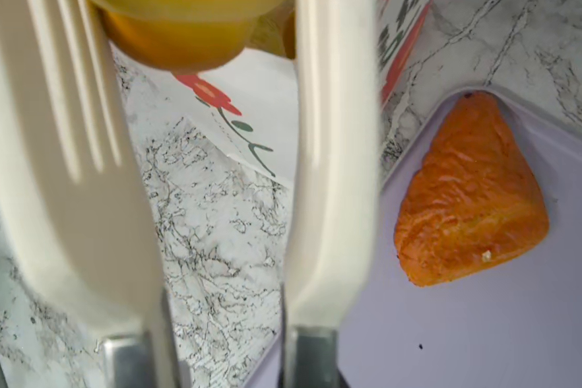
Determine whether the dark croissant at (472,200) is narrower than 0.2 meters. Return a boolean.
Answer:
True
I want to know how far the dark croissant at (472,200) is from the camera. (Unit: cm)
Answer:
31.1 centimeters.
